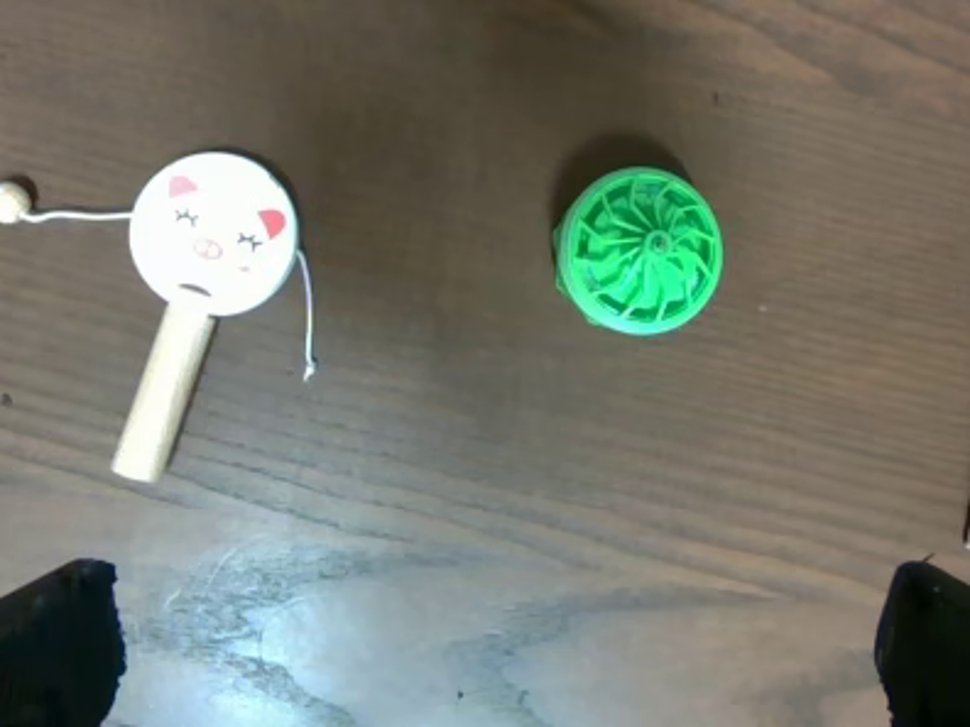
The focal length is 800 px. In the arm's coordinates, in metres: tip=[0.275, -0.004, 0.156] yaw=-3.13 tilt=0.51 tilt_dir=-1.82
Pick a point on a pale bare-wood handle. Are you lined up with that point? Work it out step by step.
Pale bare-wood handle: pixel (180, 346)
Spot straight below the gripper: (410, 446)
Gap right in the image ≈ -0.071 m
Gap up in the image ≈ 0.032 m
Image right, in the arm's axes = (cos(yaw), sin(yaw)) = (cos(-3.13), sin(-3.13)) = (-1.000, -0.012)
Image up, in the arm's axes = (-sin(yaw), cos(yaw)) = (0.012, -1.000)
Move = gap right · image right + gap up · image up = -0.071 · (-1.000, -0.012) + 0.032 · (0.012, -1.000) = (0.071, -0.031) m
Goal = tip + move = (0.275, -0.004) + (0.071, -0.031) = (0.346, -0.035) m
Length of the move = √(0.071² + (-0.031)²) = 0.077 m
Lined up (within 0.02 m)? 0.077 ≥ 0.02, so no
